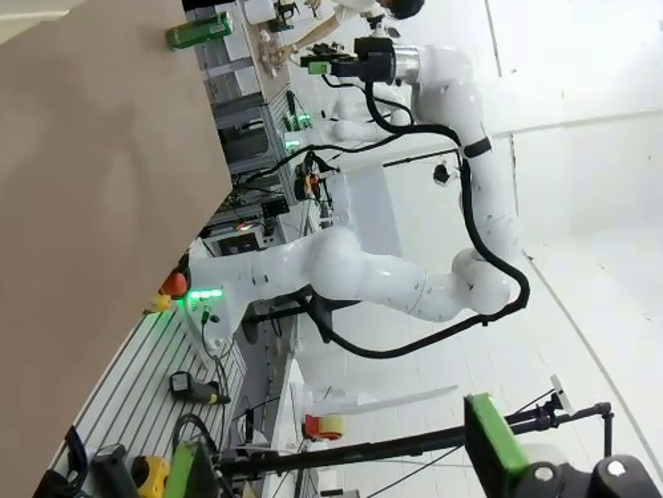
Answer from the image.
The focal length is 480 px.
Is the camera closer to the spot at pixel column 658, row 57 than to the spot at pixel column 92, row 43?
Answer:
no
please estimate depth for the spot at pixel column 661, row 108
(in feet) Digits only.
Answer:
13.2
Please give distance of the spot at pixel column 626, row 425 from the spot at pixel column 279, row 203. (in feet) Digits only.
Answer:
8.5
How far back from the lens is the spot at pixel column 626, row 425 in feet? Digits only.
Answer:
8.4
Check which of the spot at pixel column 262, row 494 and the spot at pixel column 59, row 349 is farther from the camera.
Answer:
spot at pixel column 262, row 494
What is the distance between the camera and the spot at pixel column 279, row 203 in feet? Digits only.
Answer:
8.6
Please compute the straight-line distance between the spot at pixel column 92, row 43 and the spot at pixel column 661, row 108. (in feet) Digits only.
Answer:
17.0
